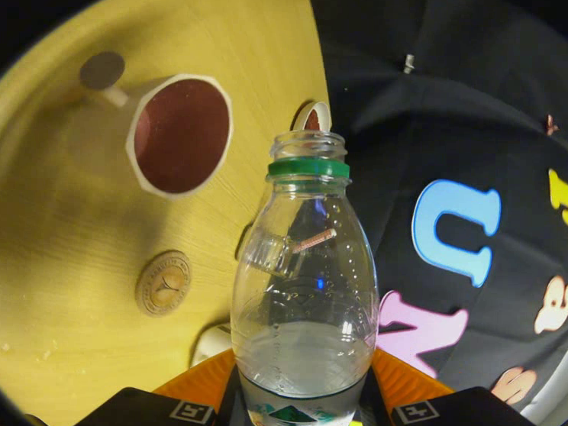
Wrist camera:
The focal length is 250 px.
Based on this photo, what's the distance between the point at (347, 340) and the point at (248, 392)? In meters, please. 0.056 m
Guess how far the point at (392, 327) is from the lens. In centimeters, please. 55.4 cm
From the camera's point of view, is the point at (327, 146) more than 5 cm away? Yes
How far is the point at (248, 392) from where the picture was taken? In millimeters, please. 84 mm
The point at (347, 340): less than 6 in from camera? Yes
